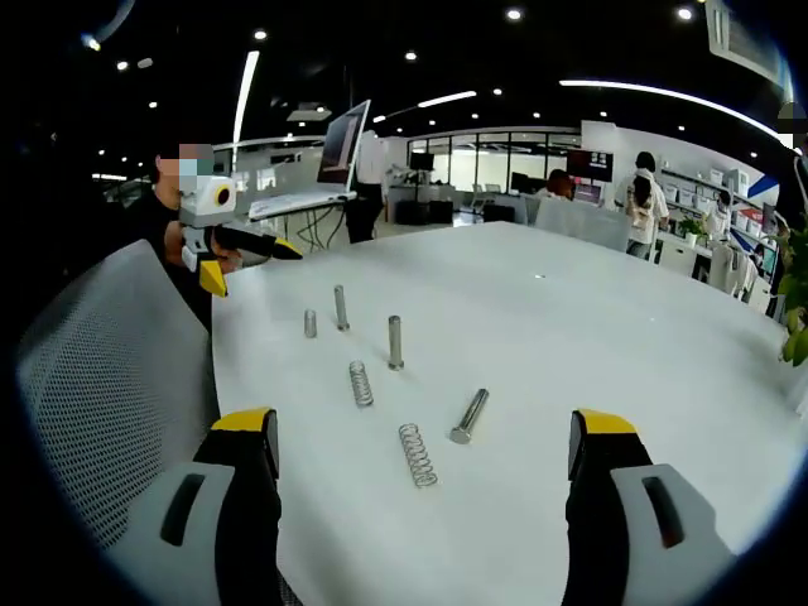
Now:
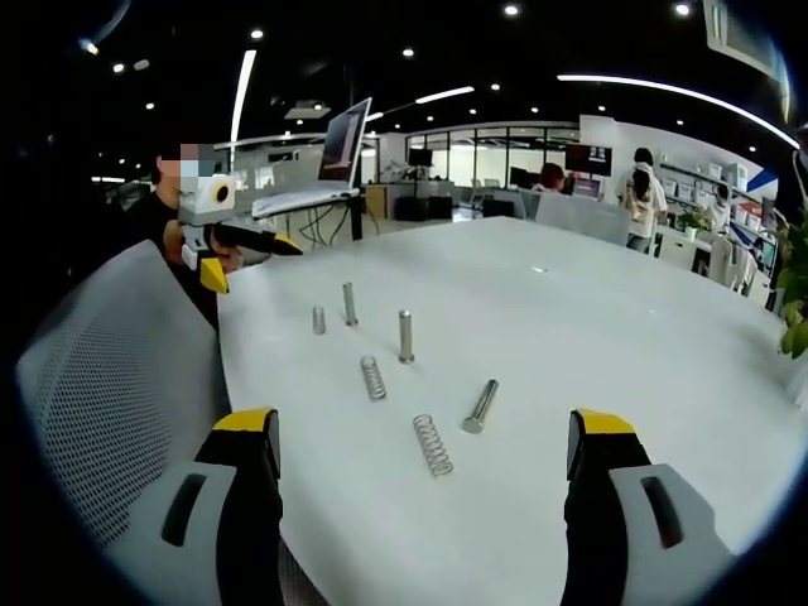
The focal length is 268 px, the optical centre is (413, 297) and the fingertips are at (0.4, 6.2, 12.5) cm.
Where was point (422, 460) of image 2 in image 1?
[406, 470]
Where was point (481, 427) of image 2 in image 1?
[469, 438]
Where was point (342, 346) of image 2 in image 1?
[333, 350]
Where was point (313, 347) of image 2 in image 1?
[305, 351]
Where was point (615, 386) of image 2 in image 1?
[612, 391]
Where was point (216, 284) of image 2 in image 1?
[214, 287]
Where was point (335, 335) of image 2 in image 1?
[326, 339]
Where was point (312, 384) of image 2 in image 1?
[301, 388]
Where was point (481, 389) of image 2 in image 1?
[471, 399]
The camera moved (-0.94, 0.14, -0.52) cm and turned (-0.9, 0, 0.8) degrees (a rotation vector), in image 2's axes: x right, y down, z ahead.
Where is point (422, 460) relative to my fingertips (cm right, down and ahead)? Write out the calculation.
Match in image 1: (406, 470)
Lens distortion: too large to triangulate
Depth ≈ 17.3 cm
Right of the camera ≈ 0.6 cm
Down from the camera ≈ 12.2 cm
Offset = (right, down, depth) - fingertips = (0.6, 12.2, 17.3) - (0.4, 6.2, 12.5) = (0.2, 6.0, 4.8) cm
Between the fingers? no
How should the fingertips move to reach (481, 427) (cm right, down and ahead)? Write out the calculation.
Match in image 1: (469, 438)
Lens distortion: too large to triangulate
Depth ≈ 19.6 cm
Right of the camera ≈ 5.6 cm
Down from the camera ≈ 10.7 cm
Offset = (right, down, depth) - fingertips = (5.6, 10.7, 19.6) - (0.4, 6.2, 12.5) = (5.2, 4.5, 7.1) cm
Between the fingers? no
